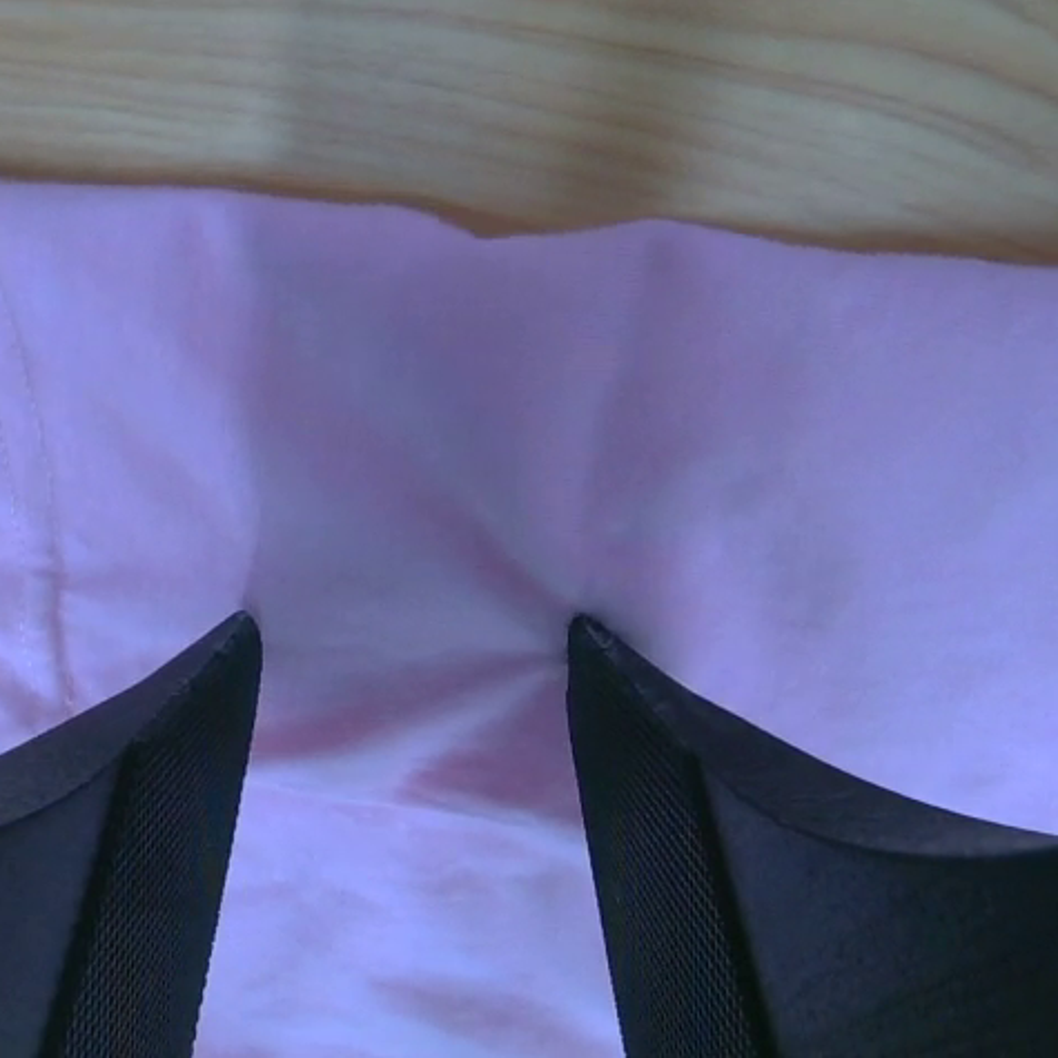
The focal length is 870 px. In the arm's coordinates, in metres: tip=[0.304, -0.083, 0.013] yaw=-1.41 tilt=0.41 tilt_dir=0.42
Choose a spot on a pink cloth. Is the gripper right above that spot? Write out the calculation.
Pink cloth: pixel (820, 473)
Going straight down, the gripper lands at: (413, 641)
Offset right in the picture ≈ 0.061 m
Offset up in the picture ≈ 0.035 m
Picture right, in the arm's axes = (cos(yaw), sin(yaw)) = (cos(-1.41), sin(-1.41)) = (0.160, -0.987)
Picture up, in the arm's axes = (-sin(yaw), cos(yaw)) = (0.987, 0.160)
Move = offset right × picture right + offset up × picture up = 0.061 × (0.160, -0.987) + 0.035 × (0.987, 0.160) = (0.044, -0.055) m
New position = tip + move = (0.304, -0.083) + (0.044, -0.055) = (0.348, -0.138) m
Length of the move = √(0.044² + (-0.055)²) = 0.070 m
Lined up (within 0.02 m)? 0.070 ≥ 0.02, so no
